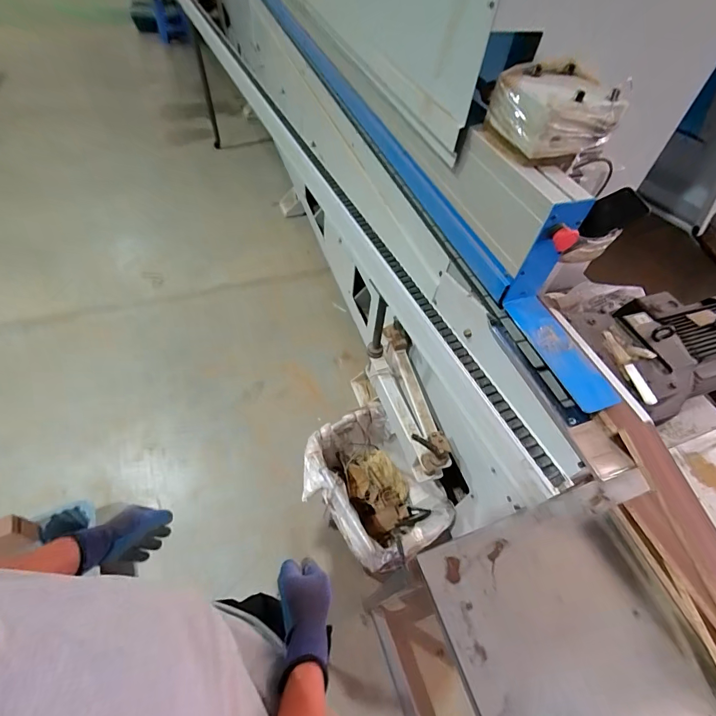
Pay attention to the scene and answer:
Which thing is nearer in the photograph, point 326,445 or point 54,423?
point 326,445

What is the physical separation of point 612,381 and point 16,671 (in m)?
0.820

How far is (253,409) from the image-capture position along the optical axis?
1711 millimetres

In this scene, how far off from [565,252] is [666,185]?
3.450 feet

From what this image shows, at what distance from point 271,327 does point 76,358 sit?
0.924 m

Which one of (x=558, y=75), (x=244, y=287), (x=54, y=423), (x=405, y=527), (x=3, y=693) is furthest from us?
(x=244, y=287)

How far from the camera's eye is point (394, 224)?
1684 millimetres

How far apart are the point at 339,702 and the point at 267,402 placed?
108.0 centimetres

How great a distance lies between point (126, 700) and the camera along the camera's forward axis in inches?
7.56

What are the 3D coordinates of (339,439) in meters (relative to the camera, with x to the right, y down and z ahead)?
(-0.066, 0.299, 1.374)

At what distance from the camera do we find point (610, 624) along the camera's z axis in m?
0.585

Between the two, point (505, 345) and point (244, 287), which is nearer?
point (505, 345)

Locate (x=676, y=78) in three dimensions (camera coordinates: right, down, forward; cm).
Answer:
(71.7, -62.9, 84.9)

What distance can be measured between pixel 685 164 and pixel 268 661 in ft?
5.840

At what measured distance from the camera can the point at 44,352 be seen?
179.5 cm

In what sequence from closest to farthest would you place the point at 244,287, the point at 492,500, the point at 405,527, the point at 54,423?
the point at 492,500
the point at 405,527
the point at 54,423
the point at 244,287

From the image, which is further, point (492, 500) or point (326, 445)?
point (326, 445)

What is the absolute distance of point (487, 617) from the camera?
57.0 centimetres

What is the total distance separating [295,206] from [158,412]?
1500 millimetres

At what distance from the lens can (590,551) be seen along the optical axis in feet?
2.113

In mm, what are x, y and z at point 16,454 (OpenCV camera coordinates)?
(-1346, 381, 1484)

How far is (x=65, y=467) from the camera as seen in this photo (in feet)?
4.956

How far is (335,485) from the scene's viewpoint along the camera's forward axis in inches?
47.80
